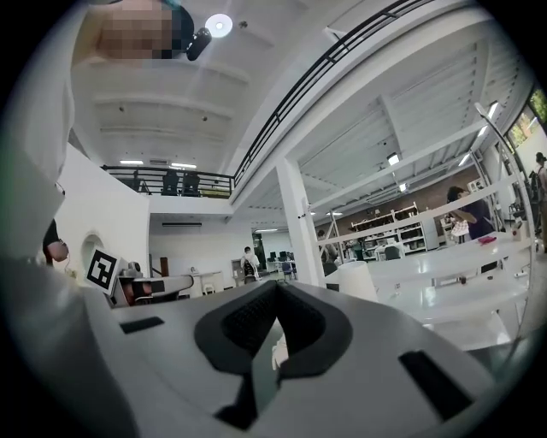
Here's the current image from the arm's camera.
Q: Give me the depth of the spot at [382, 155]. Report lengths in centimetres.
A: Approximately 214.7 centimetres.
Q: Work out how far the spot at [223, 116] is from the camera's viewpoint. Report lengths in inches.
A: Approximately 160.4 inches.
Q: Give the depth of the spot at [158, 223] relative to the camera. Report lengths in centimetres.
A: Approximately 336.6 centimetres.
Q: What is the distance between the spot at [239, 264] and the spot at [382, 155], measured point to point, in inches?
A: Approximately 209.6 inches.
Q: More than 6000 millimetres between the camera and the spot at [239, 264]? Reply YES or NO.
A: NO.
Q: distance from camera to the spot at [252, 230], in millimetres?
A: Approximately 5612 millimetres.
